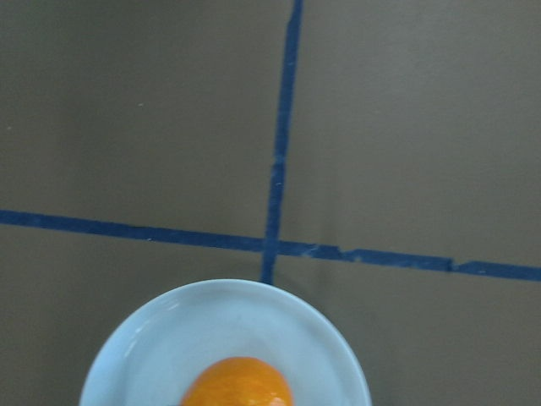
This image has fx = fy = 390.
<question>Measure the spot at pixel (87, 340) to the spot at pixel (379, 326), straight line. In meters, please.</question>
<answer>0.22 m</answer>
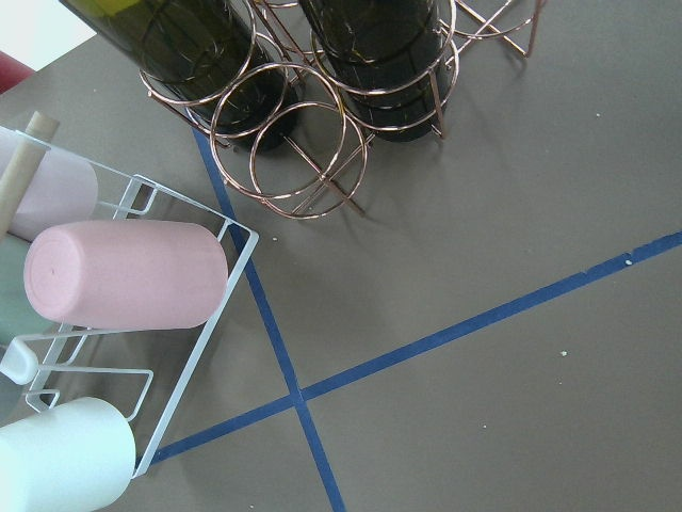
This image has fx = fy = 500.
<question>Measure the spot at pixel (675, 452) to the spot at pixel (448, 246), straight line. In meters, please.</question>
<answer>0.20 m</answer>
